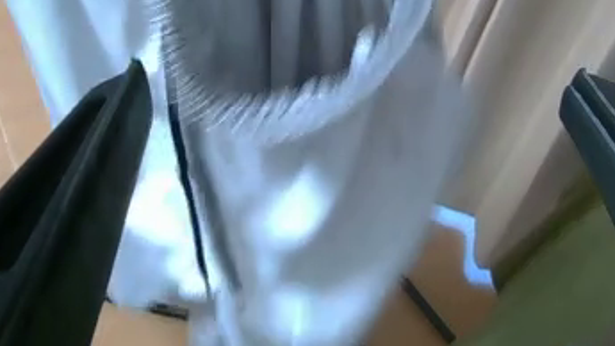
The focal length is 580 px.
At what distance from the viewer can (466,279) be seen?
3.742ft

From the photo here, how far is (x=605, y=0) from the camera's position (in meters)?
0.713

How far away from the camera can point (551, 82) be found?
851 millimetres

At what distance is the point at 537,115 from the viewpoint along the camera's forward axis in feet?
2.989

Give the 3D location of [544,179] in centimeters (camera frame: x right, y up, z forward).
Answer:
(38.1, -0.9, 92.8)

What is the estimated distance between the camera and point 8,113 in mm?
1299

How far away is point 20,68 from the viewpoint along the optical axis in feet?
4.512

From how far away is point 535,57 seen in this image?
0.856m

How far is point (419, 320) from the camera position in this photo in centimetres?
109.5

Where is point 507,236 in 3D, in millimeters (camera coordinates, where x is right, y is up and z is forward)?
(371, -116, 1083)

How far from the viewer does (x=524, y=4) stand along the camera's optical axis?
80.0 cm
